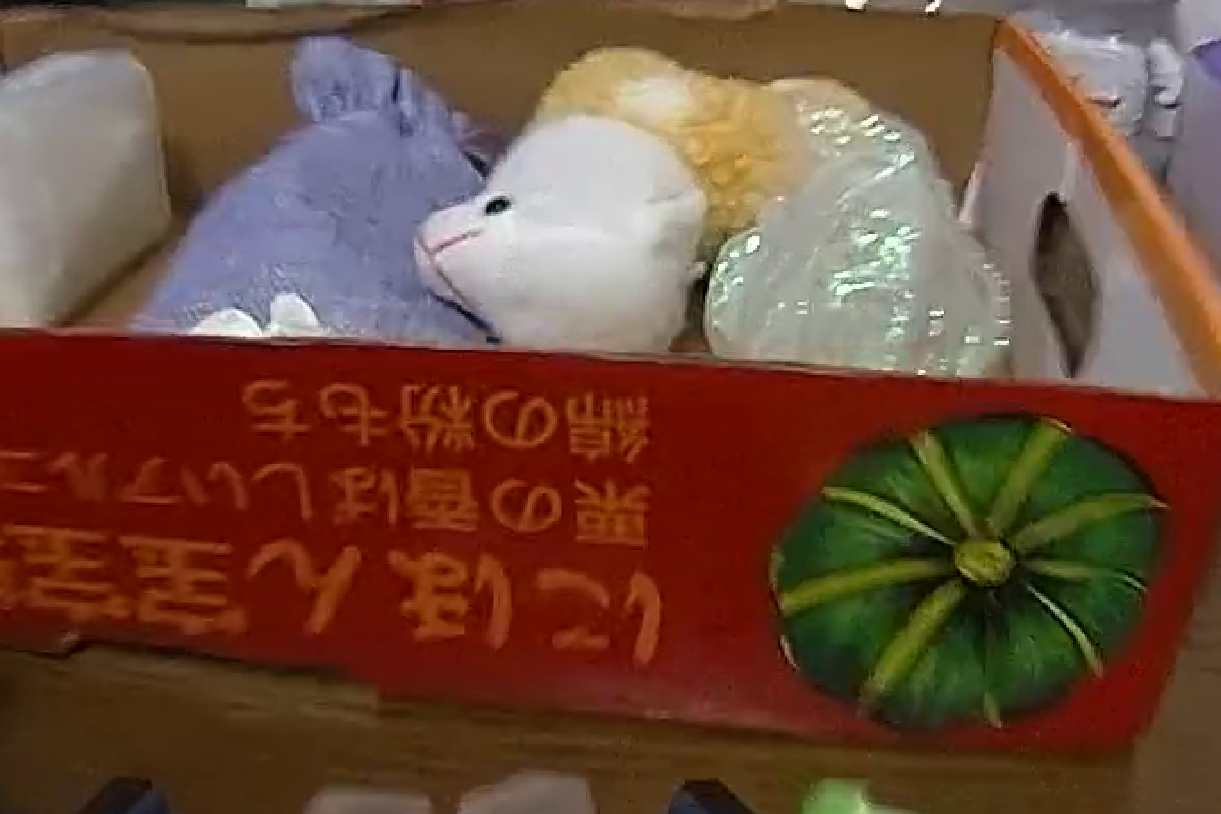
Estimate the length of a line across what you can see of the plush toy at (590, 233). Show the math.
Actual size ≈ 6.3 cm
Endpoints: (426, 220), (702, 242)
Size in pixels = sqrt((702 - 426)^2 + (242 - 220)^2) = 277 px
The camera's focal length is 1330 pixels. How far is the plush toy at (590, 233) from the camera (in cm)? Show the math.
Depth = focal length * actual size / size in pixels = 1330 * 6.3 / 277 = 30.2 cm
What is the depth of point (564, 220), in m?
0.285
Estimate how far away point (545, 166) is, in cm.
30.3
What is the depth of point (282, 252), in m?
0.304
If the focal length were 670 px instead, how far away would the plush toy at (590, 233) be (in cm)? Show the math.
Depth = focal length * actual size / size in pixels = 670 * 6.3 / 277 = 15.2 cm
